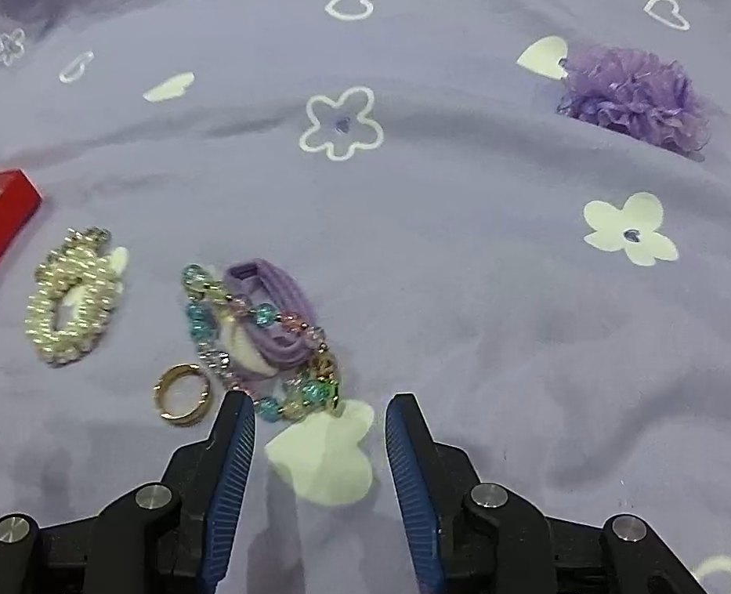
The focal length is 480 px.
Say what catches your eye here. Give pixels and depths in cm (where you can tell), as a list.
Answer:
- beaded bracelet [264, 338]
- purple flower [635, 99]: 18.6 cm
- small ring [181, 391]

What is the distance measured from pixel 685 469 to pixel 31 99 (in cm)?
51.2

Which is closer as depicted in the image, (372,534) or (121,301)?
(372,534)

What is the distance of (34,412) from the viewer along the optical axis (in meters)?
0.174

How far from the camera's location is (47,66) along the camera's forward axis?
1.137 feet

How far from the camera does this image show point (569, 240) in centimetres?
17.8

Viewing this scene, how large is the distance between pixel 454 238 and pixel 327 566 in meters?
0.128

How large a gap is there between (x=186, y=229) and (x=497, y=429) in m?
0.163

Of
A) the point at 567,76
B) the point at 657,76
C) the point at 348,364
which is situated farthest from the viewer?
the point at 567,76

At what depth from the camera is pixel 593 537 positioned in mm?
75

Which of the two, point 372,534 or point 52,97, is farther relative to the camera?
point 52,97

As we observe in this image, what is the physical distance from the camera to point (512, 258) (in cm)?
17.8

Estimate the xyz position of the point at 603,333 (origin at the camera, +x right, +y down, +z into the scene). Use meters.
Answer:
(0.083, 0.013, 0.153)

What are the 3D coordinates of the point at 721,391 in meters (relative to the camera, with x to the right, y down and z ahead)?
(0.123, 0.033, 0.131)

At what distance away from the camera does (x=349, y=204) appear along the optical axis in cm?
20.6

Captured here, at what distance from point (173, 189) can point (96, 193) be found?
0.061 meters

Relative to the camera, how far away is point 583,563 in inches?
2.74

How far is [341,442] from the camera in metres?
0.151
